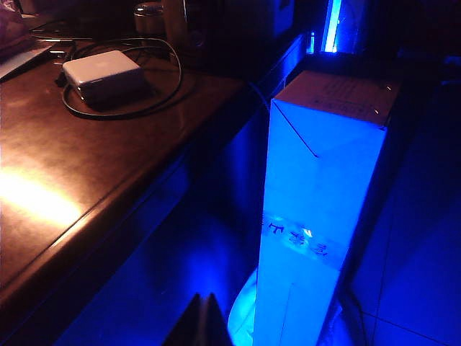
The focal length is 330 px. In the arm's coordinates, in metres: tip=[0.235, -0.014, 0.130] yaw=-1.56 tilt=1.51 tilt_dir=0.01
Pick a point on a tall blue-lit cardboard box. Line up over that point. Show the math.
Tall blue-lit cardboard box: pixel (324, 209)
Spot straight below the gripper: below the image
Error right in the image ≈ 0.103 m
Error up in the image ≈ 0.231 m
Image right, in the arm's axes = (cos(yaw), sin(yaw)) = (cos(-1.56), sin(-1.56)) = (0.011, -1.000)
Image up, in the arm's axes = (-sin(yaw), cos(yaw)) = (1.000, 0.011)
Move = error right × image right + error up × image up = 0.103 × (0.011, -1.000) + 0.231 × (1.000, 0.011) = (0.232, -0.100) m
New position = tip + move = (0.235, -0.014) + (0.232, -0.100) = (0.467, -0.114) m
Distance to move = √(0.232² + (-0.100)²) = 0.253 m
Already lined up (within 0.02 m)? 0.253 ≥ 0.02, so no
